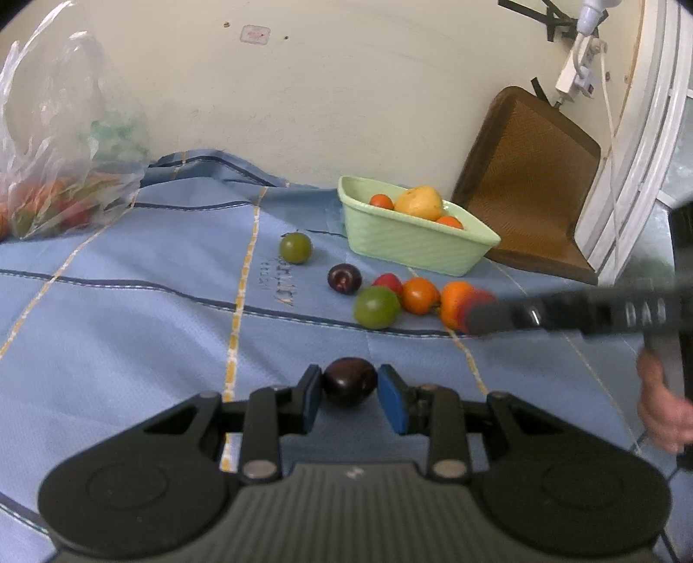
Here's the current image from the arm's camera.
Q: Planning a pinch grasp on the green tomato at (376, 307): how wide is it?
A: 3.0 cm
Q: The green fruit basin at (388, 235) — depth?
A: 29.9 cm
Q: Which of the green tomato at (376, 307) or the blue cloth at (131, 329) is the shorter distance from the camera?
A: the blue cloth
